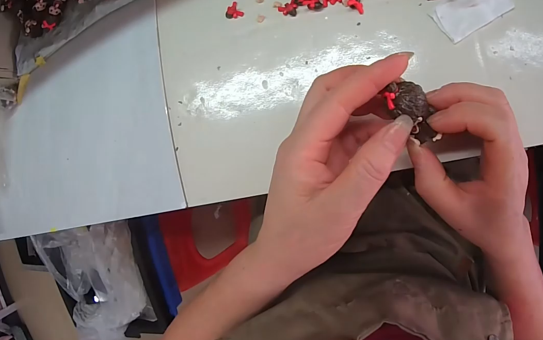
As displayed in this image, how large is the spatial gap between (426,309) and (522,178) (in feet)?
0.381

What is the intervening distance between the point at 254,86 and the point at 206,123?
0.051 metres

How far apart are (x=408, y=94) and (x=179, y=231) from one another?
2.016ft

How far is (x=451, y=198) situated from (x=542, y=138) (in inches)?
4.76

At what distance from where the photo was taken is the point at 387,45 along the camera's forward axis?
0.216m

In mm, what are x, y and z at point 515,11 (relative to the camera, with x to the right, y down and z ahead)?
(195, -136, 180)

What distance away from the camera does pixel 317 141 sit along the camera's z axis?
168mm

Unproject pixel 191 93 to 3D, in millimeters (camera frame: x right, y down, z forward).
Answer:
(-70, -65, 262)

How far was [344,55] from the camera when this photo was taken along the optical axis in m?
0.226

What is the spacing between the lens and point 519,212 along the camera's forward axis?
0.521 ft

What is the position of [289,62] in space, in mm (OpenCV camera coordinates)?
(13, -84, 237)

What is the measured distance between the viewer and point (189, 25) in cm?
25.6

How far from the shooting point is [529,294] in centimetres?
19.9

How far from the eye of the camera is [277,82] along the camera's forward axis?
241 millimetres

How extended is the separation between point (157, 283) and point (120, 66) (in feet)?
1.433

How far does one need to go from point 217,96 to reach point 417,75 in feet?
0.523

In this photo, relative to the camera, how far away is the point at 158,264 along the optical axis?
0.585 meters

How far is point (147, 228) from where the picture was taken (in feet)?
1.828
